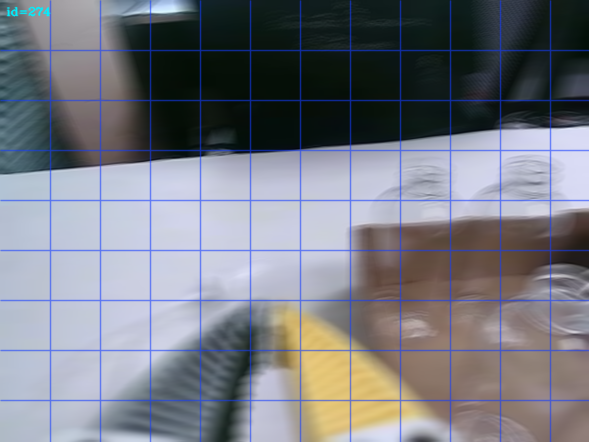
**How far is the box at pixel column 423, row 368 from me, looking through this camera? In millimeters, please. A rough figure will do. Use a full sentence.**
The box at pixel column 423, row 368 appears at a camera distance of 245 mm.

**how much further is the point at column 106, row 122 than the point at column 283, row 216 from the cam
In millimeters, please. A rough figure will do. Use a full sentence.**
The point at column 106, row 122 sits deeper in the scene than the point at column 283, row 216, by 885 mm.

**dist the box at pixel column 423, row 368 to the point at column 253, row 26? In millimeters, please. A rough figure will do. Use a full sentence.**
The distance separating the box at pixel column 423, row 368 and the point at column 253, row 26 is roughly 484 mm.

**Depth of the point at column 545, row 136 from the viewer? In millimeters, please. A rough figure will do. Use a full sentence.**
Relative to the camera, the point at column 545, row 136 sits at a depth of 465 mm.

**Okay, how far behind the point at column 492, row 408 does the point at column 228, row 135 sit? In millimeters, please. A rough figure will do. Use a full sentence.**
The depth gap between the point at column 492, row 408 and the farther point at column 228, row 135 is 547 mm.

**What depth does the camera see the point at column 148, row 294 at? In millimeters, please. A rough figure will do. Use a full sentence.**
The distance between the lens and the point at column 148, row 294 is 310 mm.

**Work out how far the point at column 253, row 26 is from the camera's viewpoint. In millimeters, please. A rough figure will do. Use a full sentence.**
In camera coordinates, the point at column 253, row 26 has a depth of 556 mm.

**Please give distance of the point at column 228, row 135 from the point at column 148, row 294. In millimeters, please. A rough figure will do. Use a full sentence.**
The point at column 148, row 294 lies at a distance from the point at column 228, row 135 of about 456 mm.

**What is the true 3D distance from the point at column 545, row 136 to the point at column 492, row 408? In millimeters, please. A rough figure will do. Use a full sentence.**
The point at column 492, row 408 lies at a distance from the point at column 545, row 136 of about 393 mm.

